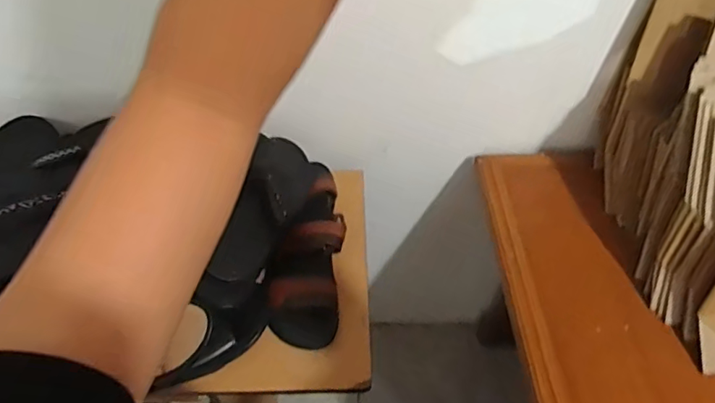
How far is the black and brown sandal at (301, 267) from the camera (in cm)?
80.7
